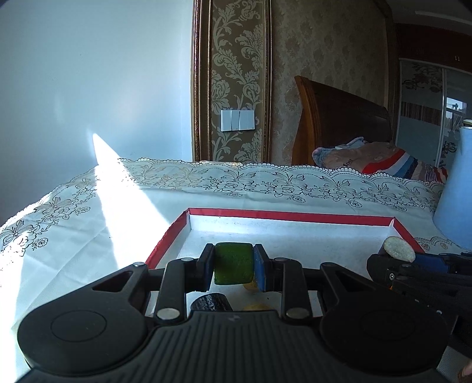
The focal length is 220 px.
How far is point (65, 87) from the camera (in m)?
0.530
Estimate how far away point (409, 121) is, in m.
2.410
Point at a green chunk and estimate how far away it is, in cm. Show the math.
Location: (233, 257)
Edge pixels: (234, 242), (234, 284)
Apparent size = 284 − 242 = 42 px
Actual size ≈ 2.9 cm
Distance from the camera = focal length × actual size / apparent size = 220 × 2.9 / 42 = 15.2 cm
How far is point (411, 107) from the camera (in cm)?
229.5
